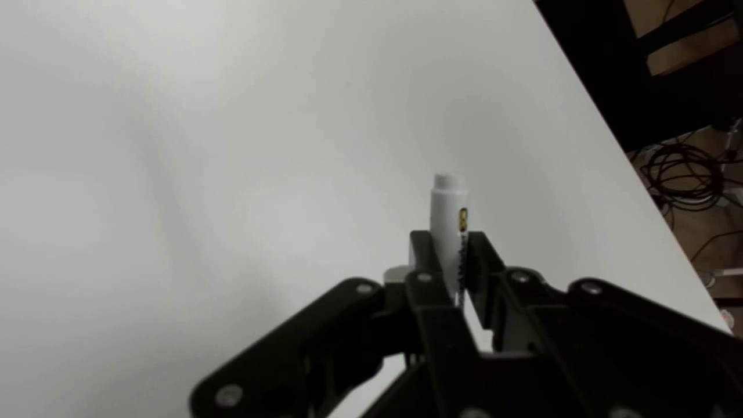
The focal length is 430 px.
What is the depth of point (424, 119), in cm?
38.2
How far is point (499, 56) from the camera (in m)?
0.433
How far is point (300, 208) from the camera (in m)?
0.321
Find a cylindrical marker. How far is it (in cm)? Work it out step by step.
Location: (450, 192)
Endpoints: (433, 240), (466, 241)
Size in the image = sqrt((466 - 433)^2 + (241 - 240)^2) = 33 px
Physical size ≈ 1.3 cm
Depth = focal length * physical size / size in the image = 430 * 1.3 / 33 = 16.9 cm
